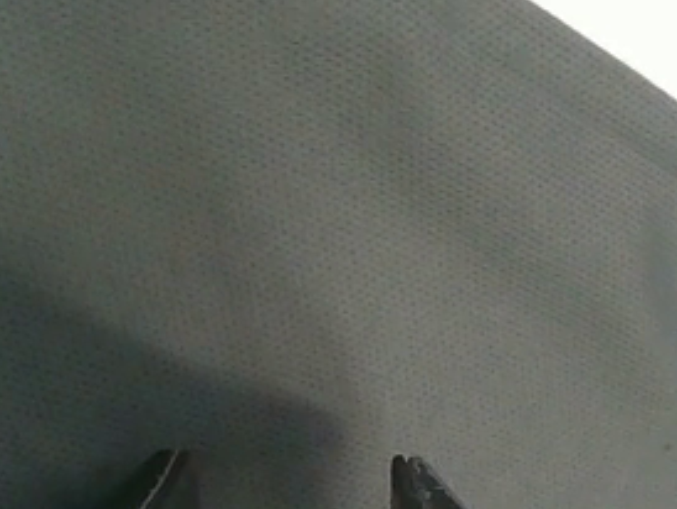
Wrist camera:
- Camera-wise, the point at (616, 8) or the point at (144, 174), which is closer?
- the point at (144, 174)
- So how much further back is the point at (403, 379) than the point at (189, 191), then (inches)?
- 0.9 inches
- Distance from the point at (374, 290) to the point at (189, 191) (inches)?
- 1.4 inches
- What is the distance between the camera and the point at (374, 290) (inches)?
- 6.3 inches
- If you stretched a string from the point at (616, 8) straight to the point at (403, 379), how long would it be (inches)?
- 2.9 inches
